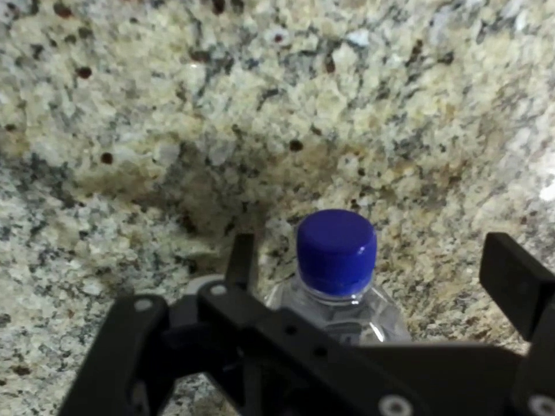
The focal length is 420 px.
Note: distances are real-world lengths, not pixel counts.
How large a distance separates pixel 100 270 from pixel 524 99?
200 millimetres

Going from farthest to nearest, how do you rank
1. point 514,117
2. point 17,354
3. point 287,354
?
point 17,354, point 514,117, point 287,354

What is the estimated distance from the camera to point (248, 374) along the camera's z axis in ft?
0.32

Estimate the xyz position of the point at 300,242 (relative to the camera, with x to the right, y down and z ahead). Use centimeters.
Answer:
(0.8, 1.3, 15.5)

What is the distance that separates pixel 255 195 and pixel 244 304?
81 millimetres

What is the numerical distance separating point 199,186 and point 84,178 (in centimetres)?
4.5

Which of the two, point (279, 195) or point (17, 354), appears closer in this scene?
point (279, 195)

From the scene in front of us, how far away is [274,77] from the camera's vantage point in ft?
0.52

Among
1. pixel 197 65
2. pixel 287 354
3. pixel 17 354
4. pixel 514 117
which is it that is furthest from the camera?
pixel 17 354

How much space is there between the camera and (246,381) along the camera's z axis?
0.10 metres

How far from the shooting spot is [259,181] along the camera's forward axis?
181 mm

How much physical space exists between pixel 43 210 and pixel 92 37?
0.245 ft

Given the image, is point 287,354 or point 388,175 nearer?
point 287,354

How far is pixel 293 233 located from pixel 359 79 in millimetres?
75

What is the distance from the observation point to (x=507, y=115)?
17.6 cm

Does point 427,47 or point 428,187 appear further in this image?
point 428,187

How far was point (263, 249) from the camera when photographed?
200 mm

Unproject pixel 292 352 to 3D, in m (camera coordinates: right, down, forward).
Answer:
(0.003, 0.029, 0.084)

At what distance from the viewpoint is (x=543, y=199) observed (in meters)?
0.20

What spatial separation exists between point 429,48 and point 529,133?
0.06m

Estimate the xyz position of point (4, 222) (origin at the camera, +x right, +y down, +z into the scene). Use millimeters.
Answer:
(-113, 6, 180)

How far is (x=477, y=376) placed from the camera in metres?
0.09

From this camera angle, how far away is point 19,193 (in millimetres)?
173
